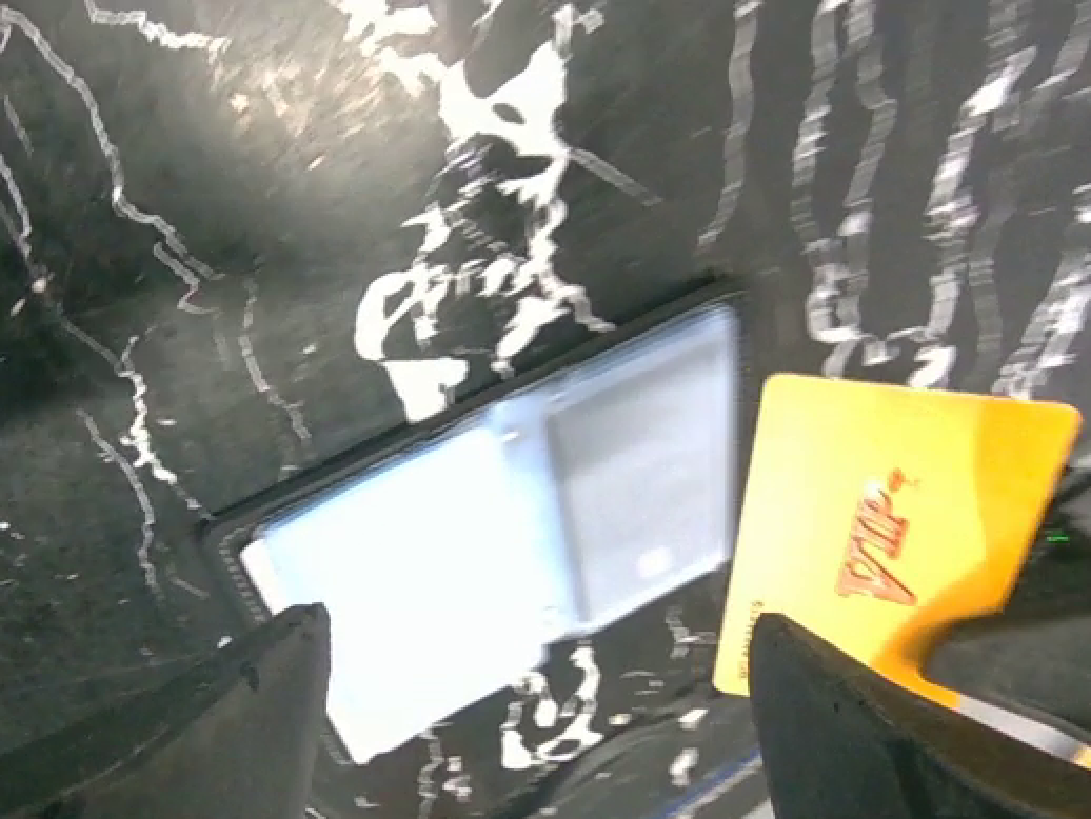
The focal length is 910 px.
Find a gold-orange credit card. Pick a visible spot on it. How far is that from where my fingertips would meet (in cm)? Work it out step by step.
Where the fingertips would meet: at (533, 623), depth ~ 14.9 cm
Gold-orange credit card: at (902, 483), depth ~ 17.4 cm
Forward = object depth - fingertip depth = 17.4 - 14.9 = 2.5 cm
Right of the fingertips ~ 7.0 cm
Down from the fingertips ~ -2.4 cm
Distance = sqrt(forward**2 + right**2 + down**2) = sqrt(2.5**2 + 7.0**2 + (-2.4)**2) = 7.8 cm
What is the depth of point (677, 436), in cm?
26.0
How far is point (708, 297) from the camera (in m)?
0.247
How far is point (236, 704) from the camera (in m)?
0.108
